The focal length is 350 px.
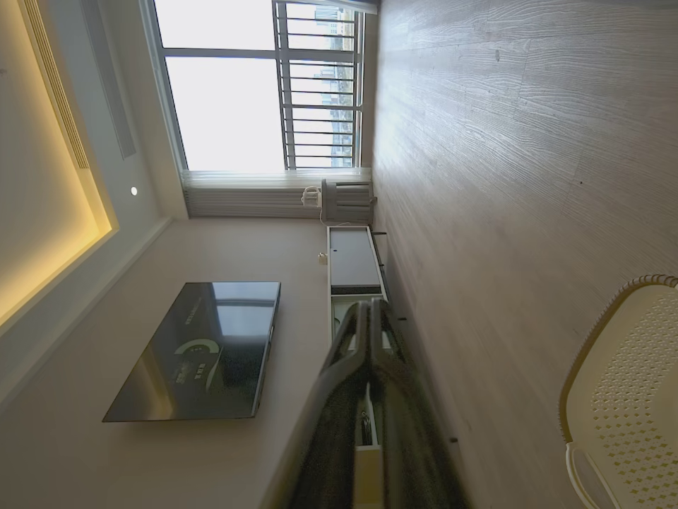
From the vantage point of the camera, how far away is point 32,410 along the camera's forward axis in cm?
206.0

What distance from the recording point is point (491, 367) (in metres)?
1.060

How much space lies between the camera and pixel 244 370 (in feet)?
6.774

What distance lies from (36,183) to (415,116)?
2863mm

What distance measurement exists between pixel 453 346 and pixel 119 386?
1966 millimetres

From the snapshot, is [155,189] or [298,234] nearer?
[298,234]

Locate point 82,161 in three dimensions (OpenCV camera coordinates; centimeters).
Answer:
(-217.1, -78.8, 309.2)

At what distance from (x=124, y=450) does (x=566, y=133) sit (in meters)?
2.275

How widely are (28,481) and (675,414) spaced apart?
247.6 cm

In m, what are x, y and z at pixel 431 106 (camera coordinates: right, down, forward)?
(0.429, -0.688, 1.592)

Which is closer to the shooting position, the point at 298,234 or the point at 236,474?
the point at 236,474

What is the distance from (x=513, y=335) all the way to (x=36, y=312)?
9.996 feet

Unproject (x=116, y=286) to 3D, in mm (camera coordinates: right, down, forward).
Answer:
(-1852, 271, 3058)

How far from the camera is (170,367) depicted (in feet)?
6.992

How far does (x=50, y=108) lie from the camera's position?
9.567ft

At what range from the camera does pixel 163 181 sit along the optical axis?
4.080 meters

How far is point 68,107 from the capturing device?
2.934 metres

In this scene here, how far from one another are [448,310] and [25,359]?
2745 millimetres

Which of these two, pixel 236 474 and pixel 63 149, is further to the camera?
pixel 63 149

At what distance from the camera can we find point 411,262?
2.096m

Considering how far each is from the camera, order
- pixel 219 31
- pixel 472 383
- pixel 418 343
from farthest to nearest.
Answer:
1. pixel 219 31
2. pixel 418 343
3. pixel 472 383

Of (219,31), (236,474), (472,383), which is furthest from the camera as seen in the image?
(219,31)

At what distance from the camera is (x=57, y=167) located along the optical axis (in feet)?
9.714
